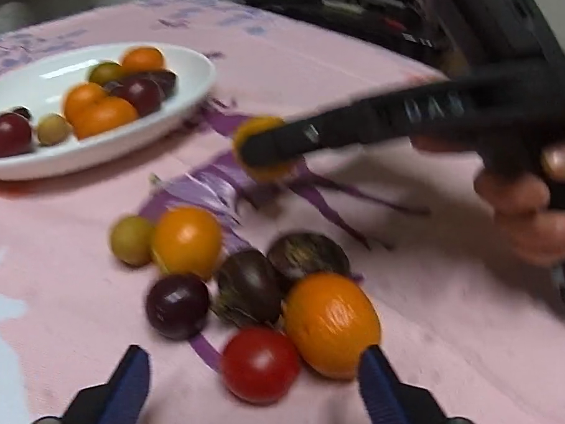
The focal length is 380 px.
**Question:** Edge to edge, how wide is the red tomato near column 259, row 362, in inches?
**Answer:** About 1.1 in.

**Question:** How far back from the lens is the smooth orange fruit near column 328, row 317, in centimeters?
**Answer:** Its depth is about 13.6 cm.

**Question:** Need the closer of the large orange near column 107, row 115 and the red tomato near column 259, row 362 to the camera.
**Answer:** It's the red tomato.

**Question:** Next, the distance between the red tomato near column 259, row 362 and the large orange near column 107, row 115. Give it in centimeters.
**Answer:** Around 18.3 cm.

